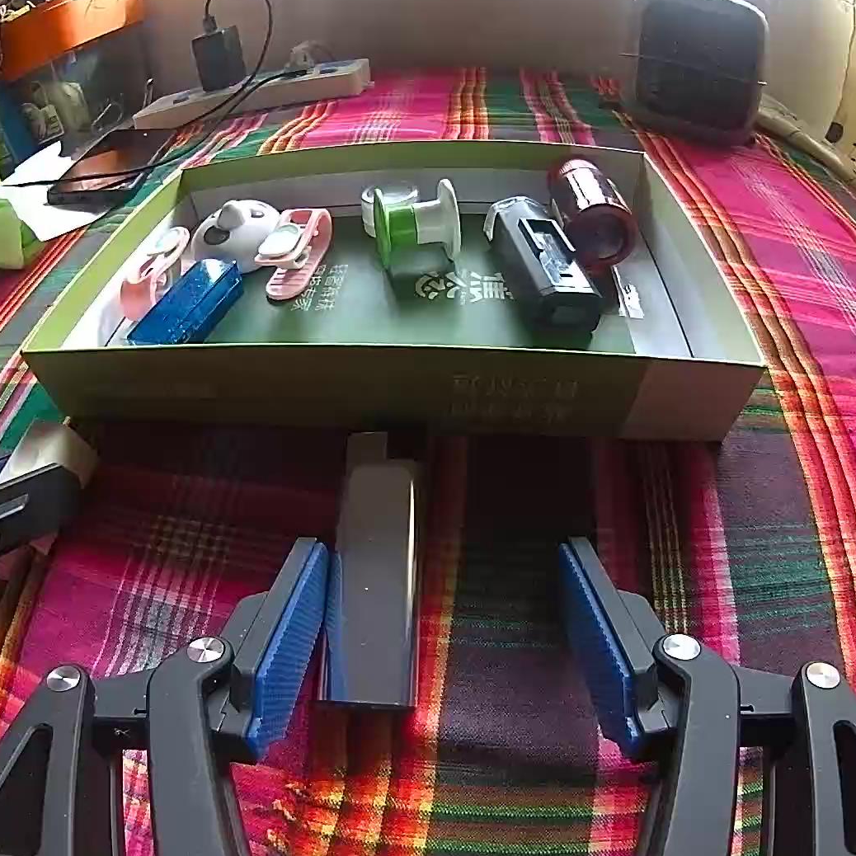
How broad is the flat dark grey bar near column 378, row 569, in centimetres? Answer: 2.1
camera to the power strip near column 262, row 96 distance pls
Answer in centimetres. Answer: 39.6
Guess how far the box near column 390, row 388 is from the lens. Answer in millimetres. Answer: 135
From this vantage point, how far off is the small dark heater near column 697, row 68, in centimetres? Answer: 27.9
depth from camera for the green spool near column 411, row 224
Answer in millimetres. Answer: 186
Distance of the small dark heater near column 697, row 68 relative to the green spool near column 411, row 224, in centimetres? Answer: 29.9
